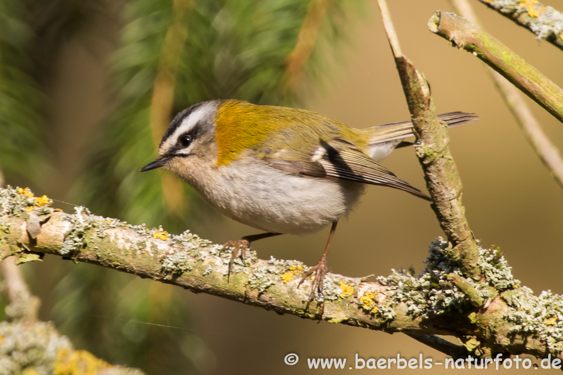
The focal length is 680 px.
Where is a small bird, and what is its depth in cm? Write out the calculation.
Pixel: (280, 167)
Endpoints: (143, 167), (429, 198)
Apparent span = √((429 − 143)² + (198 − 167)²) = 288 px
Actual span ≈ 7.4 cm
Depth = focal length × actual span / apparent span = 680 × 7.4 / 288 = 17.5 cm
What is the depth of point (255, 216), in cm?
16.5
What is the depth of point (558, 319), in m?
0.125
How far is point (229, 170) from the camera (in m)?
0.170
